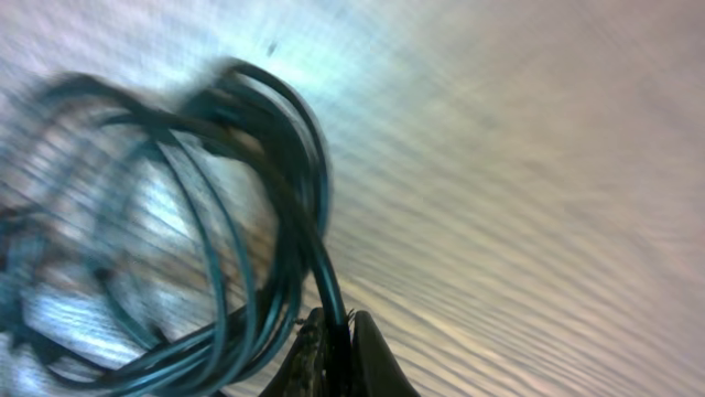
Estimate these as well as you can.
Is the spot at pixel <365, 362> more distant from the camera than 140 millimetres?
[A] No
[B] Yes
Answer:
A
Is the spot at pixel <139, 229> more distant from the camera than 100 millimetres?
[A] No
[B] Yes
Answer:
B
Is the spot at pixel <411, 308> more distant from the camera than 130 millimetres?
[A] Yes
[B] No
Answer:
A
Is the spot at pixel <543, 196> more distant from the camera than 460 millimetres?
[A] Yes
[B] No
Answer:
B
